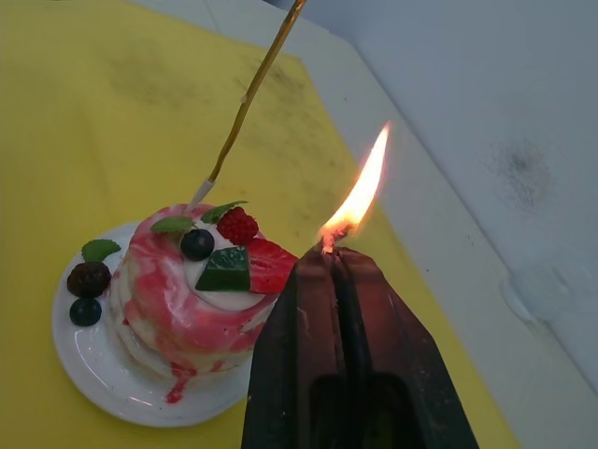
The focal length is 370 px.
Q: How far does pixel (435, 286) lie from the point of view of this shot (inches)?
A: 16.2 in.
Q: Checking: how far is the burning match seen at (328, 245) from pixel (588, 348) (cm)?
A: 57.2 cm.
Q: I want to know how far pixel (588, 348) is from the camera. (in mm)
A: 484 mm.
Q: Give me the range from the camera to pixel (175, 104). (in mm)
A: 321 mm.
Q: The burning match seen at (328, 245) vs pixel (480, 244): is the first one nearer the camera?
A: Yep.
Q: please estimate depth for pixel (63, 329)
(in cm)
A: 17.1 cm.
